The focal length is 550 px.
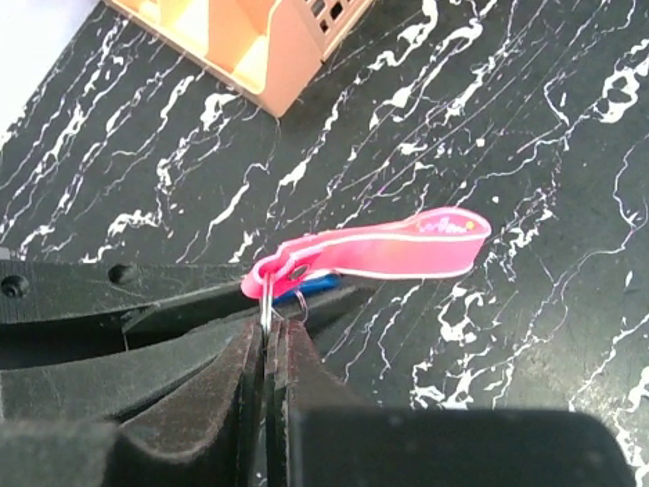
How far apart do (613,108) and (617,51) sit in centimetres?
4.6

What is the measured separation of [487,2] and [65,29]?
1.627 feet

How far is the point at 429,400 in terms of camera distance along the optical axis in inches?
15.03

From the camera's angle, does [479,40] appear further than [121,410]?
Yes

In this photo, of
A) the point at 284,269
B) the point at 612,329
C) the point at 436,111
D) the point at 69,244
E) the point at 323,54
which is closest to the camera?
the point at 284,269

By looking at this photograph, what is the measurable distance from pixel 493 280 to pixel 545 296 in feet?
0.119

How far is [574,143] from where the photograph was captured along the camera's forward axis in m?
0.400

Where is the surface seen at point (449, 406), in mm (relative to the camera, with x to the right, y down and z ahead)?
(86, 113, 376)

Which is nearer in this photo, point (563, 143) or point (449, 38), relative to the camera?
point (563, 143)

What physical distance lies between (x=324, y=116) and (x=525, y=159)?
0.569 feet

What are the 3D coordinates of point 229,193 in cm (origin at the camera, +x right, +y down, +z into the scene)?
(-8.8, -4.6, 50.0)

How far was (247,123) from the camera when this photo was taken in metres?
0.516

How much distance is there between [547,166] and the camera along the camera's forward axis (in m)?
0.402

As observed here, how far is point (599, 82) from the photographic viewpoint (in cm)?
40.7

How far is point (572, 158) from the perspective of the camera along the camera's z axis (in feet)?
1.303

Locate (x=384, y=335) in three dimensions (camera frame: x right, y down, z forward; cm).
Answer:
(4.4, 6.9, 40.7)

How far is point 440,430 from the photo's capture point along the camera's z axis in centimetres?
3.4

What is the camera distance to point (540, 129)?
413 mm

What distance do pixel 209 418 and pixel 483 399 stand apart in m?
0.327

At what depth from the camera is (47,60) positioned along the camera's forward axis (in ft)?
2.157

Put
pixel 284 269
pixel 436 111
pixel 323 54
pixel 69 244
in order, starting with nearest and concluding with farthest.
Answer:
pixel 284 269 < pixel 436 111 < pixel 323 54 < pixel 69 244

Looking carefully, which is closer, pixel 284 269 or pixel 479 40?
pixel 284 269

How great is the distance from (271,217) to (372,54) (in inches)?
6.64
